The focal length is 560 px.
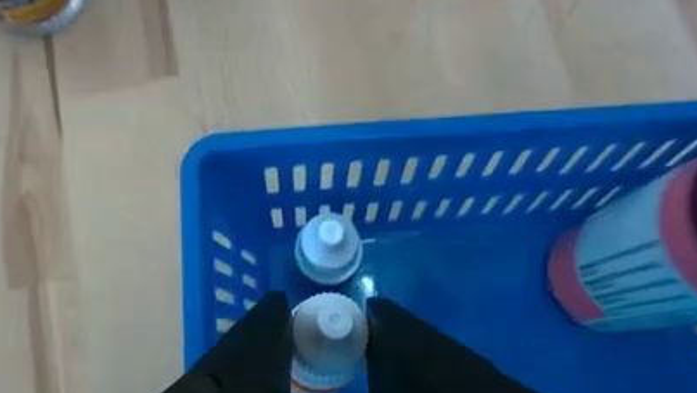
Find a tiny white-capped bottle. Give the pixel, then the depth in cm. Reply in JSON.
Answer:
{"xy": [326, 341], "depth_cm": 9.7}

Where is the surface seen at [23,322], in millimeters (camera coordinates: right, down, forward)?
(-103, 40, 165)

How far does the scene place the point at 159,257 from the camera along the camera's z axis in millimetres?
175

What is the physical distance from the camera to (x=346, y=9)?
0.21m

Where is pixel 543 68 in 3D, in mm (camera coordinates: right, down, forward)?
(66, -44, 205)

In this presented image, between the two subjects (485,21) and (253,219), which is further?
(485,21)

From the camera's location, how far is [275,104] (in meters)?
0.19

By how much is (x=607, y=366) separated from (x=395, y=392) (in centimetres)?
11.7

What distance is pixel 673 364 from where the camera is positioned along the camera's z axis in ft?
0.58

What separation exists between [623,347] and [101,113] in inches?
7.27

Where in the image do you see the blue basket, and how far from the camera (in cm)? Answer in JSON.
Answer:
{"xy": [481, 187], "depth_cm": 15.7}

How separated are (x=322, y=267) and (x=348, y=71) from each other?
0.09 m

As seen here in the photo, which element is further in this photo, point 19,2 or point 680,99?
point 680,99

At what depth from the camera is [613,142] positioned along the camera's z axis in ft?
0.47

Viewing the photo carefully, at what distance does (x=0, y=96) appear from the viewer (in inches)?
7.32

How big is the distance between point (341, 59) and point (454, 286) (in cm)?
8.6

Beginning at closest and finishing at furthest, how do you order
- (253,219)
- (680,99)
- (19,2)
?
(253,219) → (19,2) → (680,99)

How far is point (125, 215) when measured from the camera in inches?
6.99

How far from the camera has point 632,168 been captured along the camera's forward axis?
15.6 cm
